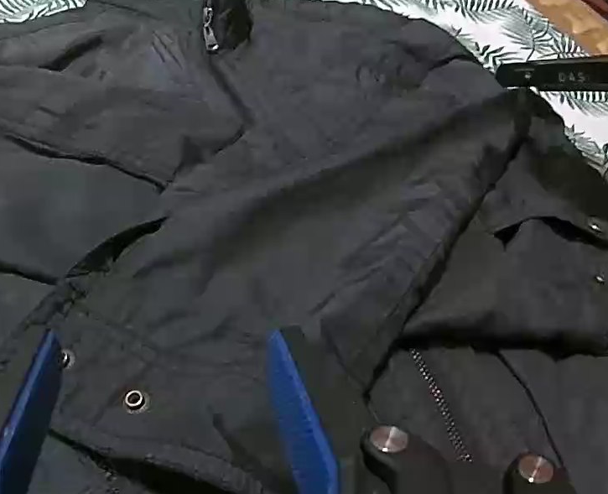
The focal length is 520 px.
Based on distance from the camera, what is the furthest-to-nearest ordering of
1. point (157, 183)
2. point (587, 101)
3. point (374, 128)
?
1. point (587, 101)
2. point (374, 128)
3. point (157, 183)

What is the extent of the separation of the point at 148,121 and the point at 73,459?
0.687ft

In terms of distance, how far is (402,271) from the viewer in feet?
0.758

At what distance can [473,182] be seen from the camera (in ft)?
1.018

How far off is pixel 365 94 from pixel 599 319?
0.858ft

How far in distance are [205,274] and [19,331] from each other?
0.085m

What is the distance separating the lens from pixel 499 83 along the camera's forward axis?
429mm

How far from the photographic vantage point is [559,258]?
0.277 metres

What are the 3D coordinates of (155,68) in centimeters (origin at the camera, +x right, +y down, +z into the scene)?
(-11.4, -14.3, 38.1)

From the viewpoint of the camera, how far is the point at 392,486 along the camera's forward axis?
75 mm

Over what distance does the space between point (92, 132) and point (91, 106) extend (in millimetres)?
27

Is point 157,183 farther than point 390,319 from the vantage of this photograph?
Yes

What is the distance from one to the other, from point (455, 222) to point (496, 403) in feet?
0.326

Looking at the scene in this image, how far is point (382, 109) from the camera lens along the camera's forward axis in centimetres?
40.0

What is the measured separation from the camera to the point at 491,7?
24.95 inches

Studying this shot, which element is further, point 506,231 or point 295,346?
point 506,231

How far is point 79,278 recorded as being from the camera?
0.208 meters

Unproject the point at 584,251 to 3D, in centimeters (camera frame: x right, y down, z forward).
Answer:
(18.1, 0.6, 29.5)

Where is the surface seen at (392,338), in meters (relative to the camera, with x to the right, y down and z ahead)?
(0.038, 0.038, 0.214)

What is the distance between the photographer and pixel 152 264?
213 millimetres

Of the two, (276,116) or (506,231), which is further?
(276,116)

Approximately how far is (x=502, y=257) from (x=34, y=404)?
232 millimetres

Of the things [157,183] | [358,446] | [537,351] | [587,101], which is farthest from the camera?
[587,101]
